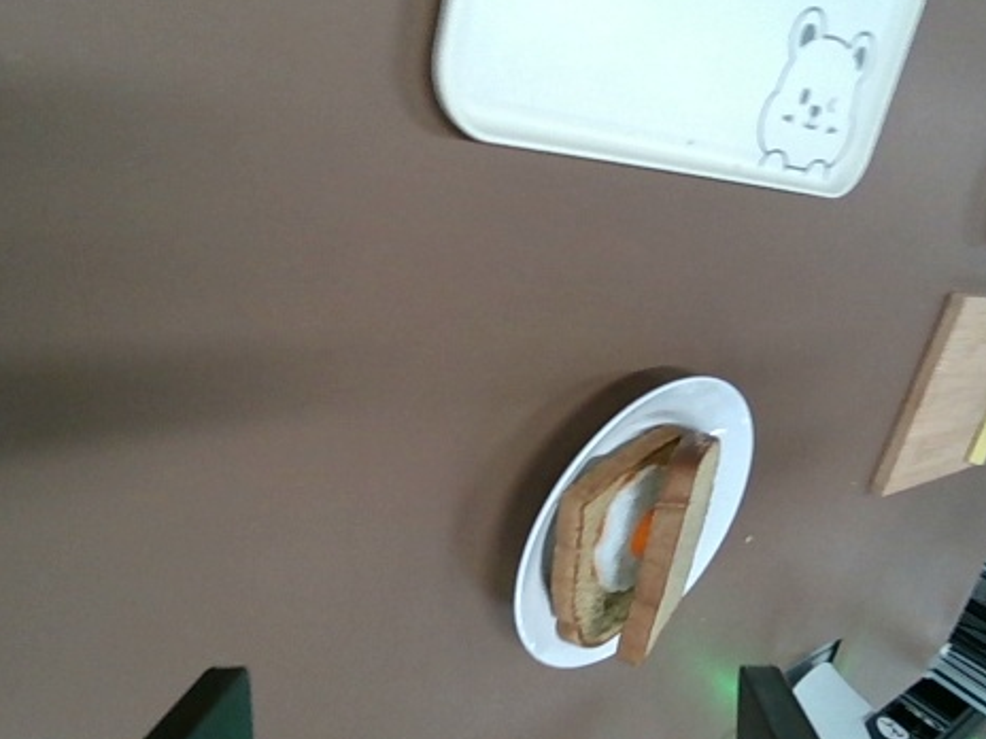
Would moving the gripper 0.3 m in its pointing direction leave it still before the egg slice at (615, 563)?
Yes
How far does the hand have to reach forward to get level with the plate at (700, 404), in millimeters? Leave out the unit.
394
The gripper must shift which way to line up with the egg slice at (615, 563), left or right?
right
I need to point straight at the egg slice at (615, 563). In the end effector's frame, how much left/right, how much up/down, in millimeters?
53 to the right, 95 down
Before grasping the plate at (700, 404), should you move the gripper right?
Yes
